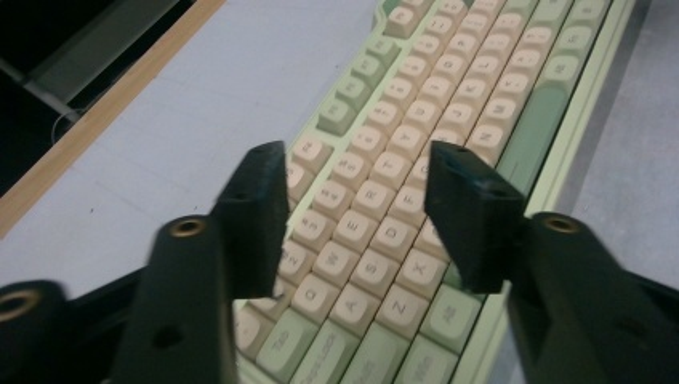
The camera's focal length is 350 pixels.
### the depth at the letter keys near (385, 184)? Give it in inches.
7.0 in

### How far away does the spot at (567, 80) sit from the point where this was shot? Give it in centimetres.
17.7 cm

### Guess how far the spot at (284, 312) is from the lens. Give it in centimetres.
15.7 cm

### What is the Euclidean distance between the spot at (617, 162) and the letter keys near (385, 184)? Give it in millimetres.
120 mm

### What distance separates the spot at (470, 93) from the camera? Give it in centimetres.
18.9 cm

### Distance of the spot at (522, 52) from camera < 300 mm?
yes

